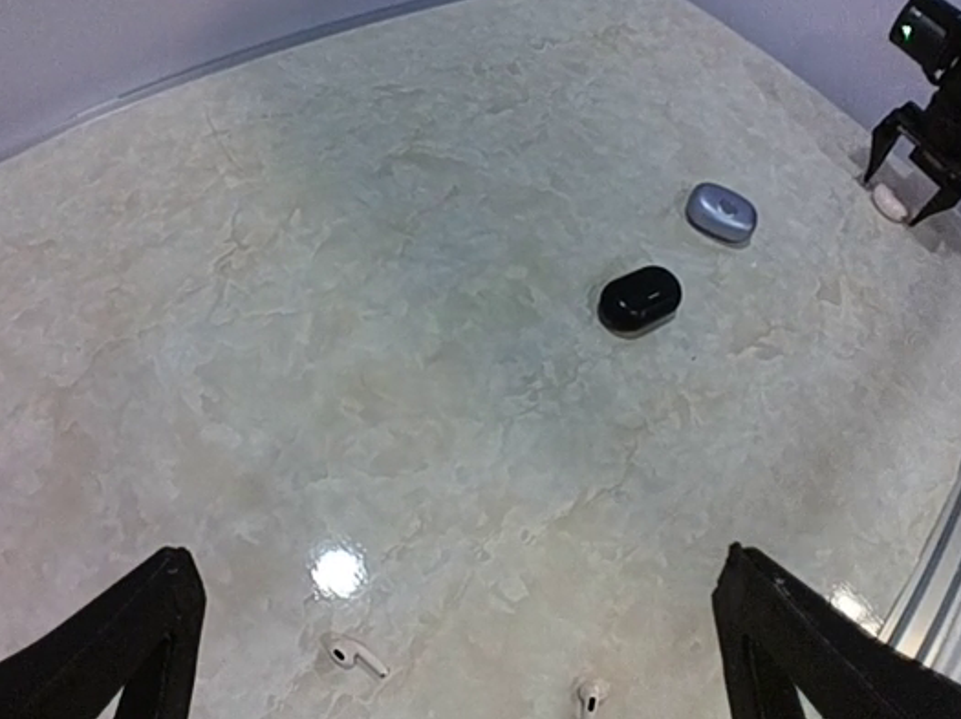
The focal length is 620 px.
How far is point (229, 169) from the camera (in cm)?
46.8
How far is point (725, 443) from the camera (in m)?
0.378
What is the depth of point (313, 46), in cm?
58.9
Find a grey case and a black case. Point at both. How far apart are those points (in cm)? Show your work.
Grey case: pixel (718, 209), depth: about 48.4 cm
Black case: pixel (639, 299), depth: about 41.7 cm
Offset in the image plane: about 11.5 cm
Depth offset = 48.4 - 41.7 = 6.7 cm
Distance = sqrt(offset in the image plane^2 + depth offset^2) = sqrt(11.5^2 + 6.7^2) = 13.3 cm
